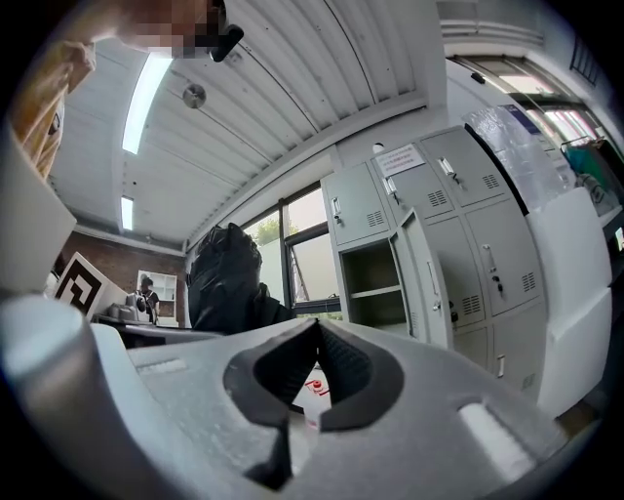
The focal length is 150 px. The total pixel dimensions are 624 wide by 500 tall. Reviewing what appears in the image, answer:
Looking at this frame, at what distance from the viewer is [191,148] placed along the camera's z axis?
133.2cm

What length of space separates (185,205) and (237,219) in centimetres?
110.1

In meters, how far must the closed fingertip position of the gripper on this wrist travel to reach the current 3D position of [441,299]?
0.37

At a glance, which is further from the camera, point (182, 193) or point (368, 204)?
point (182, 193)

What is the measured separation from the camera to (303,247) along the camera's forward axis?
74.39 inches

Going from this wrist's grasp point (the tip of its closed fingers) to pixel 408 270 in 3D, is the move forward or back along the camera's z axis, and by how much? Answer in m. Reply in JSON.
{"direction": "forward", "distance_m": 0.389}

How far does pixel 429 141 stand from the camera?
551 millimetres

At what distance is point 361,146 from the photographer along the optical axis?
1309 mm

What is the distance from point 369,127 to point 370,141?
0.23 m

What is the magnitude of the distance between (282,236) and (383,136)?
1668mm

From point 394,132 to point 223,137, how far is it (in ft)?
6.20

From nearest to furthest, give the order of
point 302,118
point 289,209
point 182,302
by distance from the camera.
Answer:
point 302,118, point 289,209, point 182,302

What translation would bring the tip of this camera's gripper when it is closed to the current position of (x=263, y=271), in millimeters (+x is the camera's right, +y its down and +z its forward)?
(-774, 336, 2112)

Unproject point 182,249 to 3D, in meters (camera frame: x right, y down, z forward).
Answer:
(-3.679, 0.069, 3.345)

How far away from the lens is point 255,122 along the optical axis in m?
1.30

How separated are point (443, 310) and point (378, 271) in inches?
28.05

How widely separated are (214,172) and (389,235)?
94.40 inches

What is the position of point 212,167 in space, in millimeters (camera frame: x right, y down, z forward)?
(-1445, -1131, 1703)

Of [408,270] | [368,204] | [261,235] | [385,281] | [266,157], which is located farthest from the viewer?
[261,235]

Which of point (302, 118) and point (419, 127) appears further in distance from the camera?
point (302, 118)

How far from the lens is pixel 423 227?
33.8 cm

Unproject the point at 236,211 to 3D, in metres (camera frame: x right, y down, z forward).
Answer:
(-1.345, -0.620, 2.359)

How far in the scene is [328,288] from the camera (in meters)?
1.64

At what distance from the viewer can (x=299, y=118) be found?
1355 mm

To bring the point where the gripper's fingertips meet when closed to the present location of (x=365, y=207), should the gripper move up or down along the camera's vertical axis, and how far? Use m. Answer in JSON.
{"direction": "up", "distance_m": 0.247}

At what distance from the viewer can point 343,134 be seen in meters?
1.38
